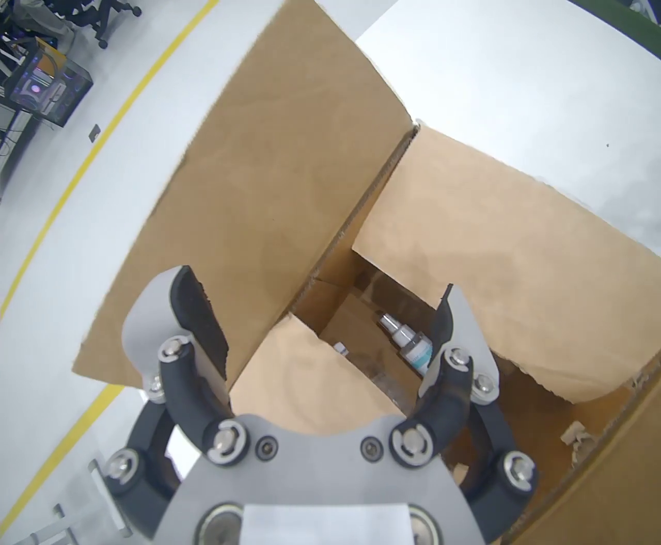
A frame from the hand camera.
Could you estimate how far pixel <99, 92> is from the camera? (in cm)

165.5 centimeters

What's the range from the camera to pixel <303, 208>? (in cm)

19.2 centimeters

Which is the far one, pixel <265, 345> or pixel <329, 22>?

pixel <265, 345>

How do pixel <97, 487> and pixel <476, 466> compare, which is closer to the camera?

pixel <476, 466>

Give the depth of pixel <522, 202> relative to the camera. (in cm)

17.1 centimeters

